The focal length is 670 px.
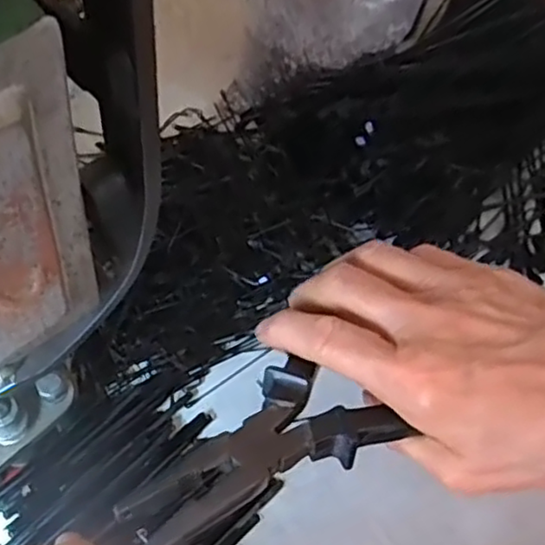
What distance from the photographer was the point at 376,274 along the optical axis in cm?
27.2

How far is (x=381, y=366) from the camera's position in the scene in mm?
242

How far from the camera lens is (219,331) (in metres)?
0.41

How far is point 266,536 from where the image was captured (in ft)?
1.14

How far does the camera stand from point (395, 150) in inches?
18.02

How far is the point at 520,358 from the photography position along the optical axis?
0.24 metres

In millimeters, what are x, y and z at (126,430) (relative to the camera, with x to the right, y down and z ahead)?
(-83, 90, 362)

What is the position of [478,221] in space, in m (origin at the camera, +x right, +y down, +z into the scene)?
(0.130, -0.028, 0.481)

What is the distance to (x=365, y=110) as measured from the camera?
1.475 ft

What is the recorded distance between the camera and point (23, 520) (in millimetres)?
328

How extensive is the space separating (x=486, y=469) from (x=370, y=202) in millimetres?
236

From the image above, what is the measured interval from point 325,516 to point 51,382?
16.7cm

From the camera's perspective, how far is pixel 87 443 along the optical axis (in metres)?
0.35

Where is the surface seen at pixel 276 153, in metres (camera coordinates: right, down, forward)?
(-0.001, -0.074, 0.462)
